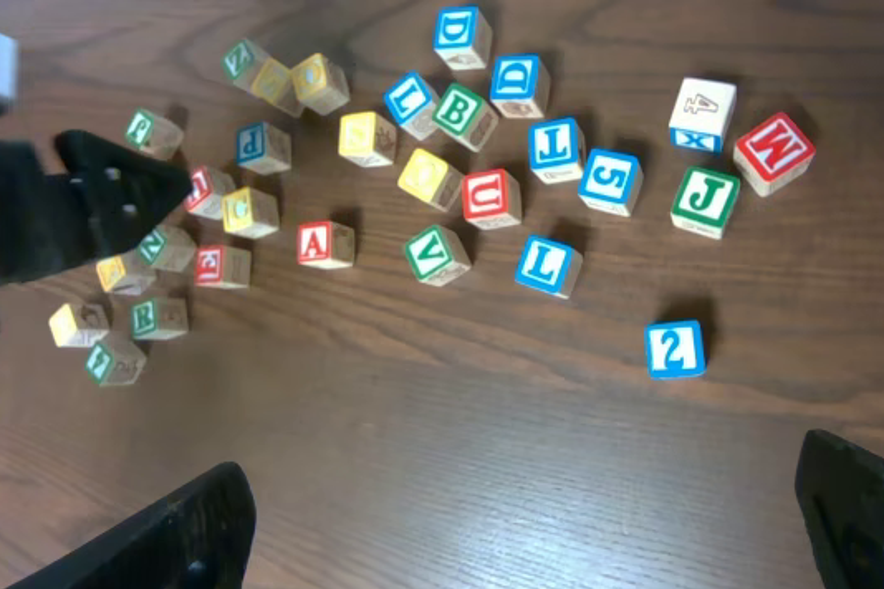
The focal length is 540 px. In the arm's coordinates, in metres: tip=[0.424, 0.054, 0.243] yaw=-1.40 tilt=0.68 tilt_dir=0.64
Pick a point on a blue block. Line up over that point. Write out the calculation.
Blue block: pixel (671, 338)
Spot straight below the gripper: (647, 417)
Error right in the image ≈ 0.017 m
Error up in the image ≈ 0.045 m
Image right, in the arm's axes = (cos(yaw), sin(yaw)) = (cos(-1.40), sin(-1.40)) = (0.170, -0.985)
Image up, in the arm's axes = (-sin(yaw), cos(yaw)) = (0.985, 0.170)
Move = error right × image right + error up × image up = 0.017 × (0.170, -0.985) + 0.045 × (0.985, 0.170) = (0.047, -0.009) m
Goal = tip + move = (0.424, 0.054) + (0.047, -0.009) = (0.471, 0.045) m
Distance to move = √(0.047² + (-0.009)²) = 0.048 m
Lined up already (within 0.02 m)? 0.048 ≥ 0.02, so no
